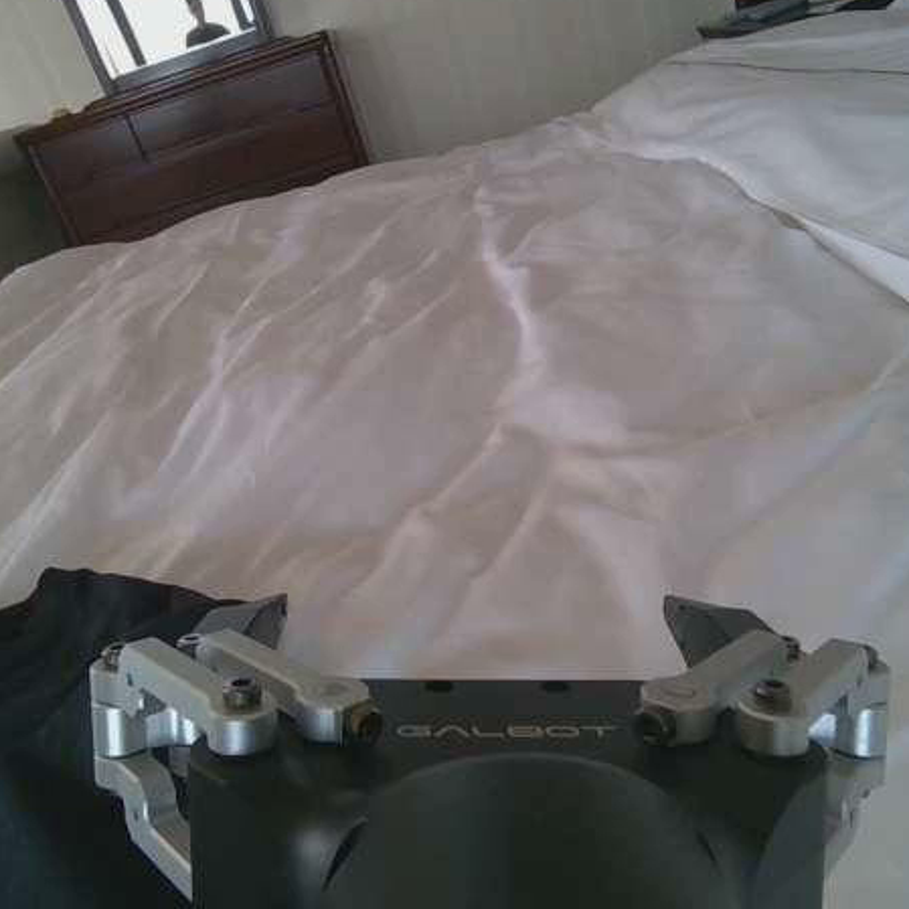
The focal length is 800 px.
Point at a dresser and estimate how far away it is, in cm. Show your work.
Pixel: (254, 124)
Edges: (50, 194), (347, 94)
Size in pixels = √((347 - 50)² + (194 - 94)²) = 313 px
True size ≈ 113.0 cm
Depth = focal length × true size / size in pixels = 800 × 113.0 / 313 = 288.8 cm
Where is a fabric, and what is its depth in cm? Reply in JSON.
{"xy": [717, 337], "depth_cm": 49.6}
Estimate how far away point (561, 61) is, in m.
3.19
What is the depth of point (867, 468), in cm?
34.3
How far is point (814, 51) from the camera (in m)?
0.92
